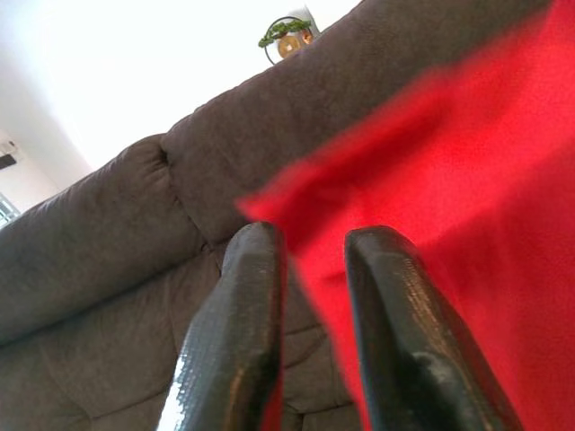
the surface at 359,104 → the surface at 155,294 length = 18.3 in
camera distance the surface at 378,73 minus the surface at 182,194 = -5.1 in
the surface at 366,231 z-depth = 3.5 in
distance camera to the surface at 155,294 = 25.1 in
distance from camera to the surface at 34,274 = 25.3 in
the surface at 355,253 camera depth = 3.2 in
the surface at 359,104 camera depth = 18.0 in
